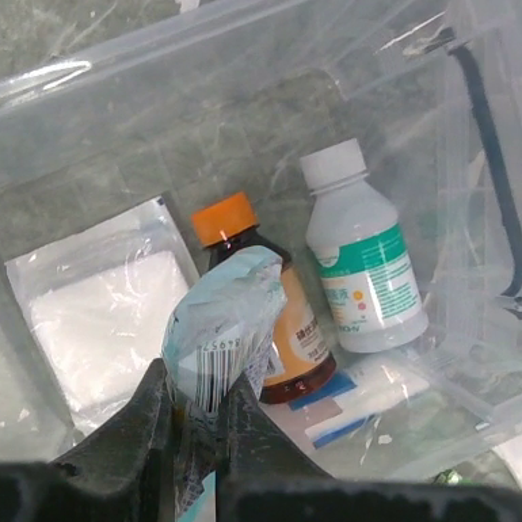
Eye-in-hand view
How far does the camera sit from the brown bottle @ (303, 364)?
Answer: 9.8 inches
Please compute the straight-line distance between the brown bottle @ (303, 364) and the white bottle @ (354, 231).
Answer: 2.6 inches
Grasp planning: width of the white bottle @ (354, 231)?
Answer: 1.6 inches
Looking at the picture, what's the actual width of the orange cap?
Answer: 0.6 inches
